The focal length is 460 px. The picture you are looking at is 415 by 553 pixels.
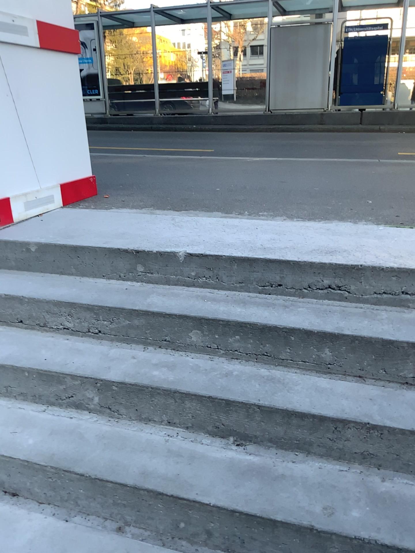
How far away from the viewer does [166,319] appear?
6.21 ft

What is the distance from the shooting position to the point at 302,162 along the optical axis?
15.1 feet

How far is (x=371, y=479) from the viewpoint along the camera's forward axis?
1.42 m

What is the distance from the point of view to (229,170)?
4.20 m

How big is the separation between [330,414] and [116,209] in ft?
5.87

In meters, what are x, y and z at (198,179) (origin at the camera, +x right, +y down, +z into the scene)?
(-0.06, -0.75, 3.78)

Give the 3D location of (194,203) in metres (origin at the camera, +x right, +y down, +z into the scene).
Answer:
(-0.08, -0.44, 2.96)

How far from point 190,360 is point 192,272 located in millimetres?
454

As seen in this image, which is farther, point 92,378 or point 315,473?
point 92,378

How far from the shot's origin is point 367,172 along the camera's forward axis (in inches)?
164

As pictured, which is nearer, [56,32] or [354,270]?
[354,270]

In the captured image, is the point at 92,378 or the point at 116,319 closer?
the point at 92,378

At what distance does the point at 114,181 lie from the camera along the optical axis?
3744 millimetres

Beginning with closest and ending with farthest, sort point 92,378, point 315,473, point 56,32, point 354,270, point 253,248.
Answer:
1. point 315,473
2. point 92,378
3. point 354,270
4. point 253,248
5. point 56,32

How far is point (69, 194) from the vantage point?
10.4 feet

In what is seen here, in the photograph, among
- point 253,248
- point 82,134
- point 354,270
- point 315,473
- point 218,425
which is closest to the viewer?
point 315,473

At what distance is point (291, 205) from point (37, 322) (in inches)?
68.2

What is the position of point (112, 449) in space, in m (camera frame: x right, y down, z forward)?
(-0.33, 0.62, 1.58)

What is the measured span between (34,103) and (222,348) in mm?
1951

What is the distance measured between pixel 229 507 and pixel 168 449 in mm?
298

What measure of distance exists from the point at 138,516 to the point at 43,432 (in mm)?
464

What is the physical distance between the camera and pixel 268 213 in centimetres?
271

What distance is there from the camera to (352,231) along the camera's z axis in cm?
226
